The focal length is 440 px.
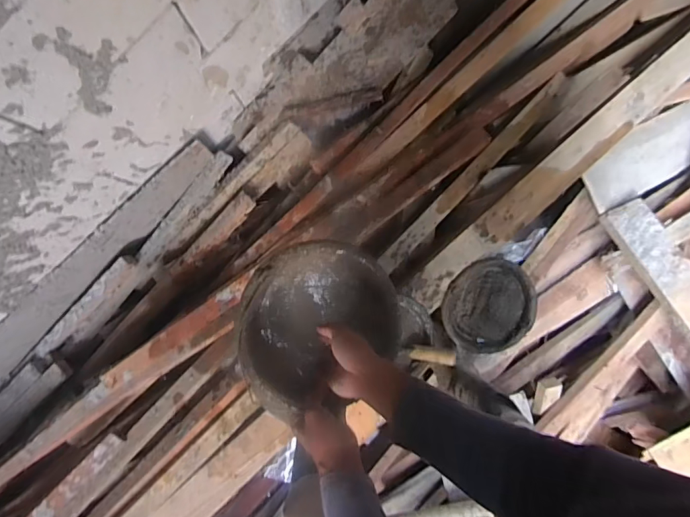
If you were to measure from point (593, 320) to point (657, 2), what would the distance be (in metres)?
0.975

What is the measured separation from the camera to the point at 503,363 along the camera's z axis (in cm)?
143.8

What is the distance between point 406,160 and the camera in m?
1.201

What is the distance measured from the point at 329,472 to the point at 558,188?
1.085 m

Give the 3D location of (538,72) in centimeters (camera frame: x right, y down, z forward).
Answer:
(56.2, -54.5, 132.6)

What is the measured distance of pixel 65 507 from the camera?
1.126 m

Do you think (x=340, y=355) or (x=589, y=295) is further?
(x=589, y=295)

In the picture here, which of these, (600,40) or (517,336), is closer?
(517,336)

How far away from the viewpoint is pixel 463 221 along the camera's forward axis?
138.4 cm

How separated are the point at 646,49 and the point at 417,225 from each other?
2.893 ft

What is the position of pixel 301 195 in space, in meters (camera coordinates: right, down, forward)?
(-0.124, -0.178, 1.233)

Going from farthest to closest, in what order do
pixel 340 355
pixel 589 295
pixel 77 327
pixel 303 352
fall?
pixel 589 295 > pixel 77 327 > pixel 303 352 > pixel 340 355

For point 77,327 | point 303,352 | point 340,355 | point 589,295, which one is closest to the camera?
point 340,355

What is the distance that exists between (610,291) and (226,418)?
48.21 inches

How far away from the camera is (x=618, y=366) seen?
1338 millimetres

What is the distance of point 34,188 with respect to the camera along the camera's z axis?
760mm

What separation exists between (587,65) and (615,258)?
59.2 centimetres

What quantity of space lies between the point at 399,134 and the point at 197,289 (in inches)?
29.58

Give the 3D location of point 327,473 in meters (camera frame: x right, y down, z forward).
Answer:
(-0.023, 0.276, 0.563)

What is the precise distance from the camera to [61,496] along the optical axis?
1120 millimetres

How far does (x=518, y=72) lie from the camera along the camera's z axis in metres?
1.306

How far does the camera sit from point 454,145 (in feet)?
4.131

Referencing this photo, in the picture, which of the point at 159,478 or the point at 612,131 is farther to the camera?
the point at 612,131
